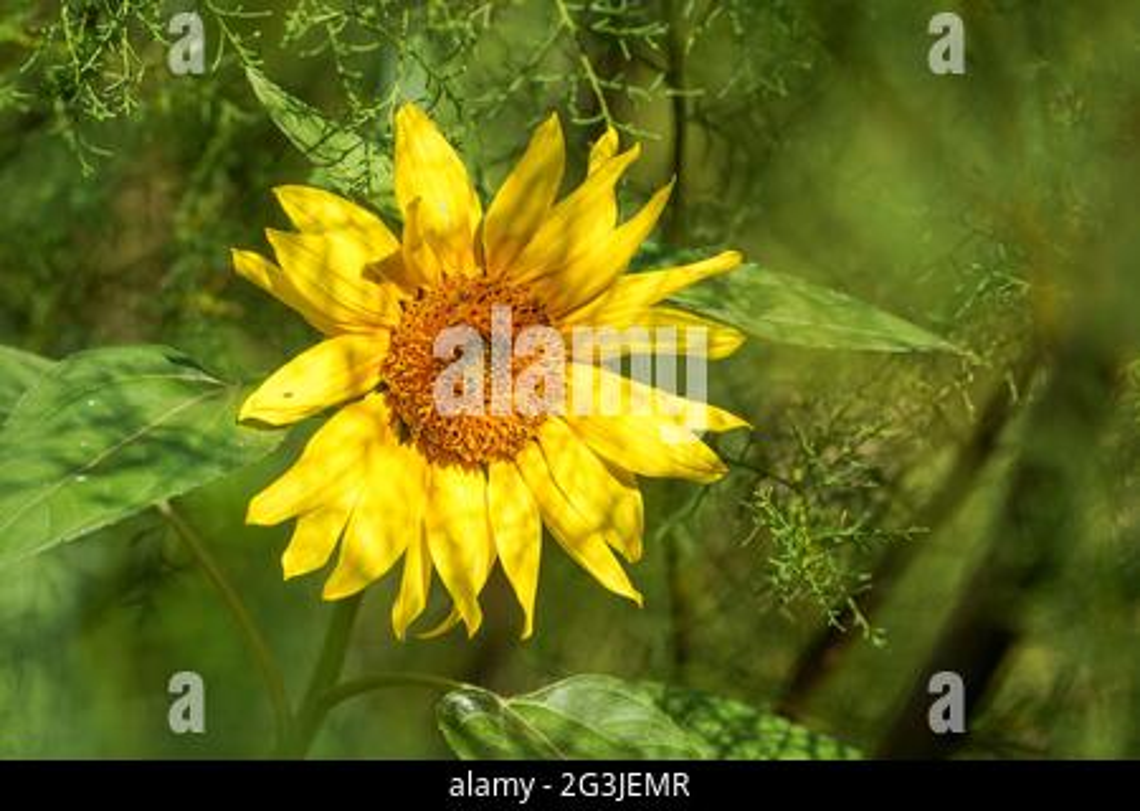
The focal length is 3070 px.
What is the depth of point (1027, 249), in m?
0.731
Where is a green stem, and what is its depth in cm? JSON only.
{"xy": [239, 617], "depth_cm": 68.3}
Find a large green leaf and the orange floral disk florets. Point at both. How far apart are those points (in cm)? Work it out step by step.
Large green leaf: pixel (619, 726), depth ≈ 67.3 cm
Orange floral disk florets: pixel (492, 368), depth ≈ 64.7 cm
Gap in the image plane ≈ 8.2 cm
Depth gap = 67.3 − 64.7 = 2.6 cm
Straight-line distance = √(gap in the image plane² + depth gap²) = √(8.2² + 2.6²) = 8.6 cm
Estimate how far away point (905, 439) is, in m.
0.772
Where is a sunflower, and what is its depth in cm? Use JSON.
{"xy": [401, 368], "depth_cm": 63.6}
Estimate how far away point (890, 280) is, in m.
0.780
